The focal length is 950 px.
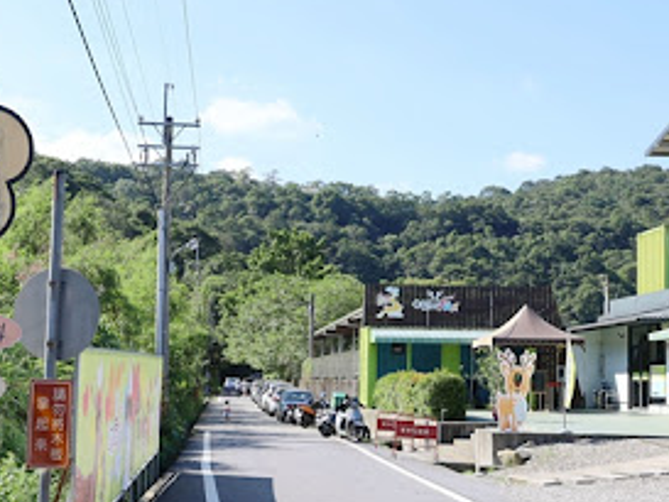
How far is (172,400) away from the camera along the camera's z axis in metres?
27.3

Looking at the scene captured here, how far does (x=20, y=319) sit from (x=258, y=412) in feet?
148

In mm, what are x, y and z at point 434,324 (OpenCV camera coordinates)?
(4773, 3591, 46361)

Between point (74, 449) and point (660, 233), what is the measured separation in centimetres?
2824

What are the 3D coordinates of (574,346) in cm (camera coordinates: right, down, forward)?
(1015, 413, 4140)

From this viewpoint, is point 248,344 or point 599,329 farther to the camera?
point 248,344

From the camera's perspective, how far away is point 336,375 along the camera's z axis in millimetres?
51357

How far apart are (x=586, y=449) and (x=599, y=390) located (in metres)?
20.0

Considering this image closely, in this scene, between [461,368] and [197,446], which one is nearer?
[197,446]

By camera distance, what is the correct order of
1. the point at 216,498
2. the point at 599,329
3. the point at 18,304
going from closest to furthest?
the point at 18,304, the point at 216,498, the point at 599,329

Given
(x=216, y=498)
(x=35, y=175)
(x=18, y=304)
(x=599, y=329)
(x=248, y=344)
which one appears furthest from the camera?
(x=248, y=344)

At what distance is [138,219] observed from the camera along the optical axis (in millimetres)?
62022

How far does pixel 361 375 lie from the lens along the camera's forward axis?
43.0m

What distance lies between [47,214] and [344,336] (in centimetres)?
3487

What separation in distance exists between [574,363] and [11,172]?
3567 centimetres

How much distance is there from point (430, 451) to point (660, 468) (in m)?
6.79

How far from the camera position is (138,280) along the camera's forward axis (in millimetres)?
31207

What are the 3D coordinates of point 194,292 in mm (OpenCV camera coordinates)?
(-10310, 3091, 69327)

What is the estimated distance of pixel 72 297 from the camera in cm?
753

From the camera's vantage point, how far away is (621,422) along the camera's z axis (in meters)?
27.3

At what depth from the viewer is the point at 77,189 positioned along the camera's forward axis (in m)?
31.5

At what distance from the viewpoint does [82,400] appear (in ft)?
26.6

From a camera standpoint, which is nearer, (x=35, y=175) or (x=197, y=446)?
(x=197, y=446)
